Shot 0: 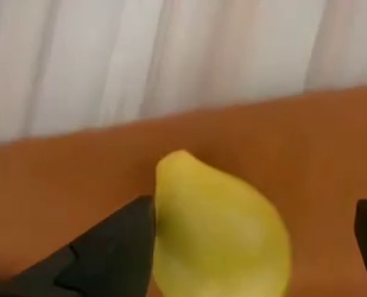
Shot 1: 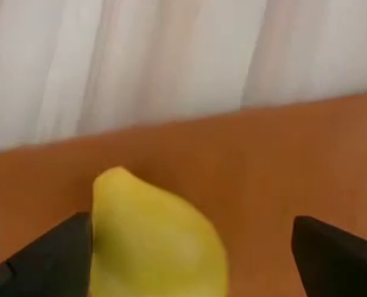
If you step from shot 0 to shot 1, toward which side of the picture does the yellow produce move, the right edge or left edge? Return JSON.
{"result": "left edge"}
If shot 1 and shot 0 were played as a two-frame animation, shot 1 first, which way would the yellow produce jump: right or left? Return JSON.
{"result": "right"}
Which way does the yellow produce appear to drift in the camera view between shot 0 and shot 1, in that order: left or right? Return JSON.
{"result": "left"}
